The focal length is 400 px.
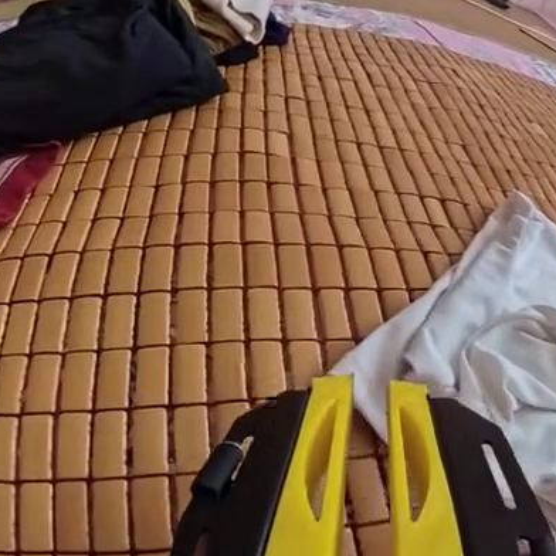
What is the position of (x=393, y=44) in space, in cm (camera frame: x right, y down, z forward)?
(18.4, -44.0, 66.7)

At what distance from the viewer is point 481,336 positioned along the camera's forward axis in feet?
0.881

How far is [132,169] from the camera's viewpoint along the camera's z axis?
373 mm

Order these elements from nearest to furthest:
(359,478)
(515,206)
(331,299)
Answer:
1. (359,478)
2. (331,299)
3. (515,206)

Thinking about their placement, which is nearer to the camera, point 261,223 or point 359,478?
point 359,478

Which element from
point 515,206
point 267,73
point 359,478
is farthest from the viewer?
point 267,73

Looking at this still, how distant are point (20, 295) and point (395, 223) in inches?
12.20

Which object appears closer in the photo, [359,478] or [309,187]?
[359,478]

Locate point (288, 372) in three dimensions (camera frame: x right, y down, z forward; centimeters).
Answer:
(0.6, 5.9, 25.0)

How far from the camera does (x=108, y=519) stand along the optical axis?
0.189 m

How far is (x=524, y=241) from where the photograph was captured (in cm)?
33.8

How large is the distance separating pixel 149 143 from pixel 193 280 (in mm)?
187

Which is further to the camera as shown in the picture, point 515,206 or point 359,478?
point 515,206

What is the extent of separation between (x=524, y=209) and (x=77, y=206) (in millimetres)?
433

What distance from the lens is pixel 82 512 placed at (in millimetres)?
190

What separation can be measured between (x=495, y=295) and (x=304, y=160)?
22.1 cm

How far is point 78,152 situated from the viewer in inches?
15.31

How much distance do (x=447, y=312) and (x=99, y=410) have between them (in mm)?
250

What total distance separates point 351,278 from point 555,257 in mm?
226

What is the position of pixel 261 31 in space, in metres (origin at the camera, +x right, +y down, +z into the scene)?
(-0.038, -0.337, 0.510)

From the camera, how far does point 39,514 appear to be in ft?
0.616

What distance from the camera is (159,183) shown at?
0.360 meters

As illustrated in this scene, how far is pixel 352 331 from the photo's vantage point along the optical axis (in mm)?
273
